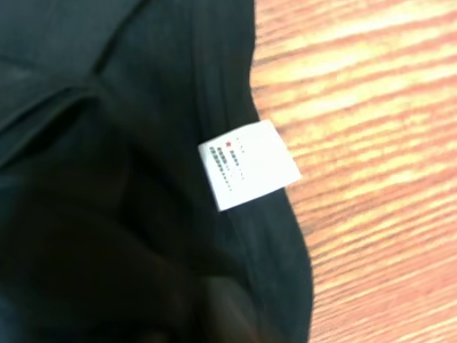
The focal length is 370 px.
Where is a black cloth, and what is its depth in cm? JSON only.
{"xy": [37, 76], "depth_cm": 13.6}
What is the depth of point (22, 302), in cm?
14.1
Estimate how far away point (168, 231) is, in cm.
14.8
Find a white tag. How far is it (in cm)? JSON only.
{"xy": [250, 167], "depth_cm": 14.8}
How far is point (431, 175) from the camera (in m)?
0.163
